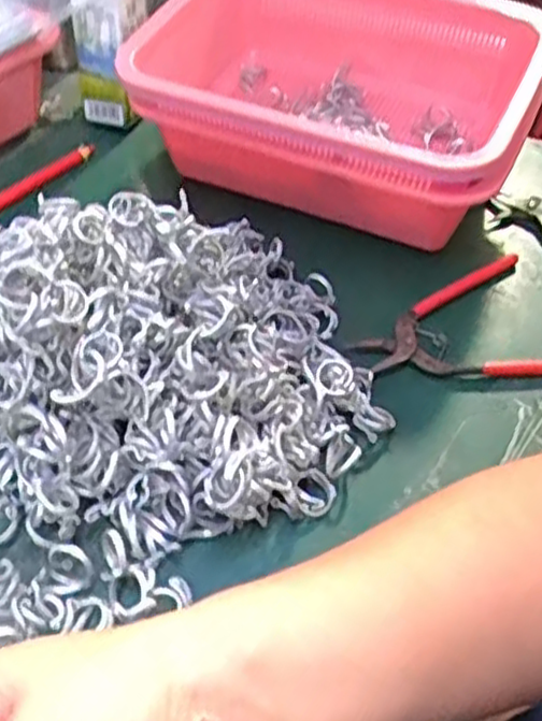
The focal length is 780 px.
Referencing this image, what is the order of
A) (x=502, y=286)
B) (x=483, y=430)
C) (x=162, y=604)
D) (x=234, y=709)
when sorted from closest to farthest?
(x=234, y=709), (x=162, y=604), (x=483, y=430), (x=502, y=286)

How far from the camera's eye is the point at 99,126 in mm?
626

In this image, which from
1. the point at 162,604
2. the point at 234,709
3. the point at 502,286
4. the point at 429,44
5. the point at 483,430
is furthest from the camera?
the point at 429,44

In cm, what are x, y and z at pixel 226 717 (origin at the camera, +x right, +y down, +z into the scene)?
(-1.4, 11.1, 24.1)

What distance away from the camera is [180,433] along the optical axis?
15.47 inches

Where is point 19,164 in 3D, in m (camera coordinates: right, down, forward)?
(-0.192, -0.149, 0.596)

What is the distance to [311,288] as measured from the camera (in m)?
0.492

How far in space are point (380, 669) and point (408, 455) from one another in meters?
0.173

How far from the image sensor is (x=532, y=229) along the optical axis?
551mm

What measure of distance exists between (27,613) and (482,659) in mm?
195

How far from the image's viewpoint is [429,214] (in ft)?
1.582

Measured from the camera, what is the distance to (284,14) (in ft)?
2.006

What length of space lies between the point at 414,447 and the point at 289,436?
0.236 feet

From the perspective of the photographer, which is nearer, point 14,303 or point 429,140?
point 14,303

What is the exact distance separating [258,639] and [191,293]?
215 mm

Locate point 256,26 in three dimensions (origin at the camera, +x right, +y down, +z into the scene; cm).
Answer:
(-1.1, -26.0, 61.1)

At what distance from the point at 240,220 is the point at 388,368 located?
0.143 m

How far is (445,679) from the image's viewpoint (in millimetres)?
273

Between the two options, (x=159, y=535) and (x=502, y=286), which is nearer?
(x=159, y=535)

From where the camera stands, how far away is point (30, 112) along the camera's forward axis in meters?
0.613

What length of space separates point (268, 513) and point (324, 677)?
0.141 meters

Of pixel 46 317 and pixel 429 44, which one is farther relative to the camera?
pixel 429 44

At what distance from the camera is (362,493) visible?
0.409 metres
